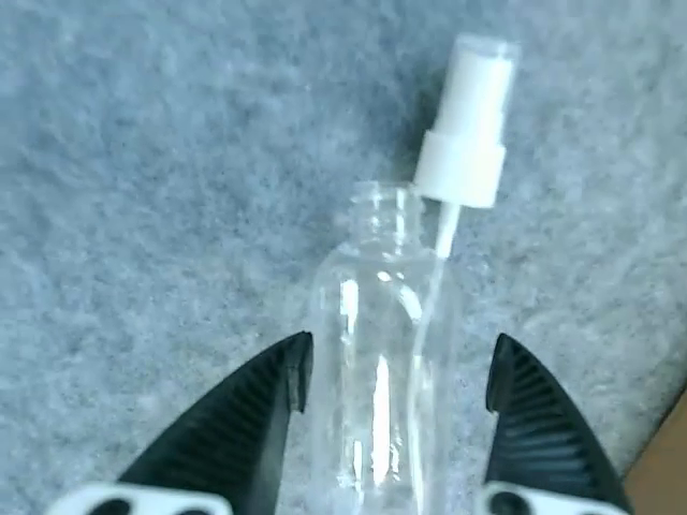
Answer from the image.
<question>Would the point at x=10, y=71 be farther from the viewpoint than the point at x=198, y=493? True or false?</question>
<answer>true</answer>
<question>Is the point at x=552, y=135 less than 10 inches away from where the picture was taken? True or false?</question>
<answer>true</answer>
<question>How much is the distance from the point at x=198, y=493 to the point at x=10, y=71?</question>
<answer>about 4.9 inches</answer>
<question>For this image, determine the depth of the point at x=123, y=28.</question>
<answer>about 5.2 inches</answer>
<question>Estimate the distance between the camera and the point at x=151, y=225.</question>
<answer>about 5.7 inches</answer>
